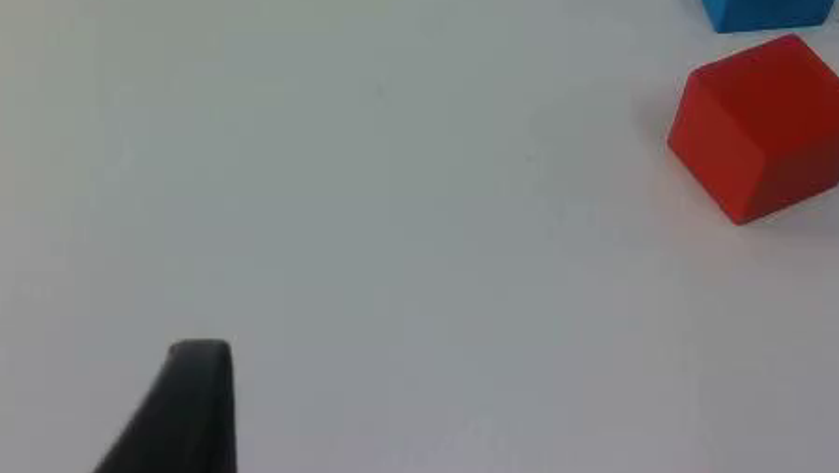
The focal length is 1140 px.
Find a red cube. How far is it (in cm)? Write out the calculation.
Position in the image: (763, 124)
Edges: (735, 55), (794, 203)
Size in pixels = √((794 - 735)² + (203 - 55)²) = 159 px
Physical size ≈ 6.3 cm
Distance from the camera = focal length × physical size / size in pixels = 1140 × 6.3 / 159 = 45.2 cm
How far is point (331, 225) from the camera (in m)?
0.47
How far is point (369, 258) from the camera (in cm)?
46.3
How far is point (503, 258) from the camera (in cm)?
45.9
